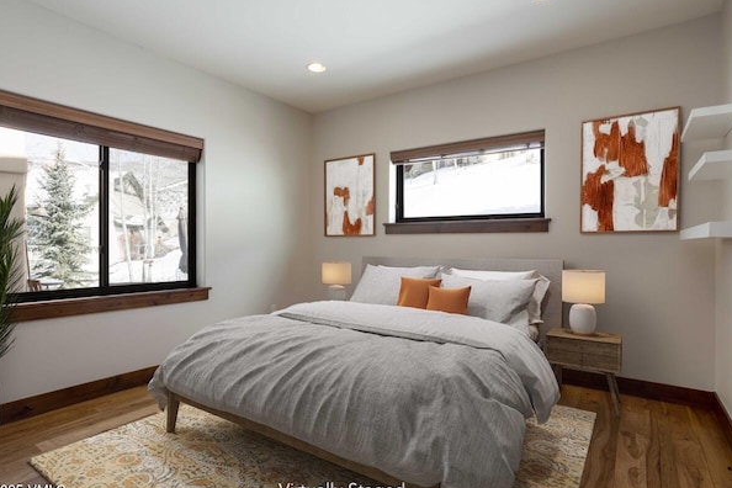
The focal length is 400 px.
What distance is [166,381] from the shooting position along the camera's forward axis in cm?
222

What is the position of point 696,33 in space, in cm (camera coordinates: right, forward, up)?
(230, 274, 146)

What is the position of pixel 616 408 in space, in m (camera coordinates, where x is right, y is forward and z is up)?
(1.67, 2.59, -1.09)

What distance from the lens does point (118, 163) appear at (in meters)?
3.25

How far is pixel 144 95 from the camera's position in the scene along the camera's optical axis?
3.27 m

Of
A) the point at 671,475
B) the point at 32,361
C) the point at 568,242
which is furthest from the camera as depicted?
the point at 568,242

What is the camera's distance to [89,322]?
296 centimetres

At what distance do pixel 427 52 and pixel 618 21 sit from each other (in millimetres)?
1359

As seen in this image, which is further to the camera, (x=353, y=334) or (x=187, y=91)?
(x=187, y=91)

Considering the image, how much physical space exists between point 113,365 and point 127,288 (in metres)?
0.60

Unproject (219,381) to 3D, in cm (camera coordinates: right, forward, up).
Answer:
(-73, 199, -69)

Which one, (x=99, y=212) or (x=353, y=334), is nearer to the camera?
(x=353, y=334)

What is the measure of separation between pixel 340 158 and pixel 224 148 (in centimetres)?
127

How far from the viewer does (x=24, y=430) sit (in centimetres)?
243

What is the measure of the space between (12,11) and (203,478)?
10.1 feet

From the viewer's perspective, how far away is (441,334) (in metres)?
2.09

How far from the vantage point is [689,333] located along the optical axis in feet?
9.02

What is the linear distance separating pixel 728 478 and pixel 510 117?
2796 mm

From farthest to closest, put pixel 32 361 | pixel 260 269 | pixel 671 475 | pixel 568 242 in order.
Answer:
pixel 260 269 → pixel 568 242 → pixel 32 361 → pixel 671 475

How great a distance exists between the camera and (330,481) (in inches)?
72.9

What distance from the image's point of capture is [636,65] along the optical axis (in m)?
2.94

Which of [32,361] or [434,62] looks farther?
[434,62]

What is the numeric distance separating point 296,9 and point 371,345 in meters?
2.26
